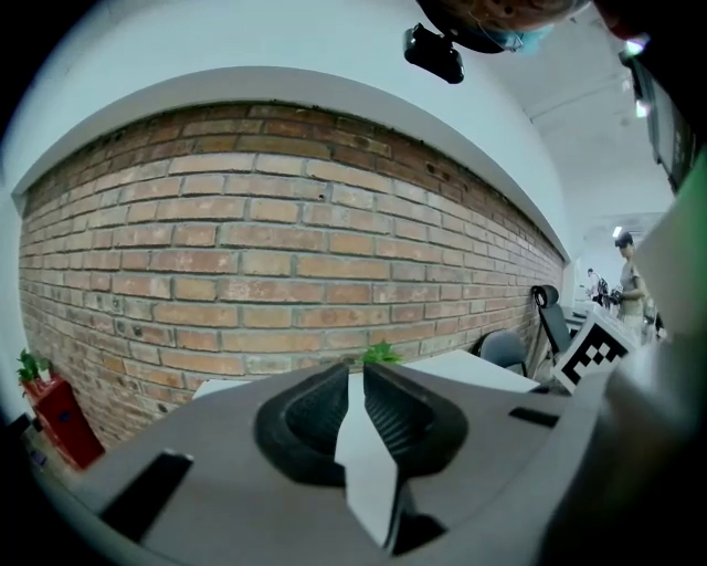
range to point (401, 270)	43 centimetres
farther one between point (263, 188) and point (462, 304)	point (462, 304)
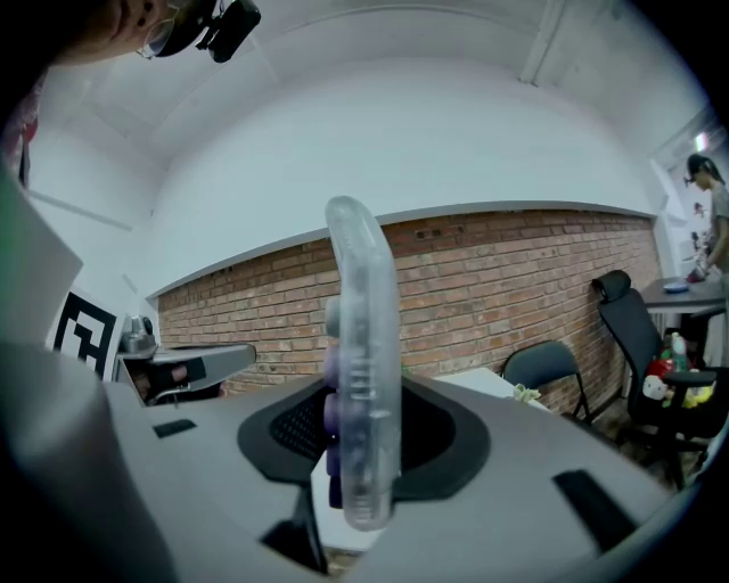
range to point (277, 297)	79 centimetres
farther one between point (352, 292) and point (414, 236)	point (414, 236)
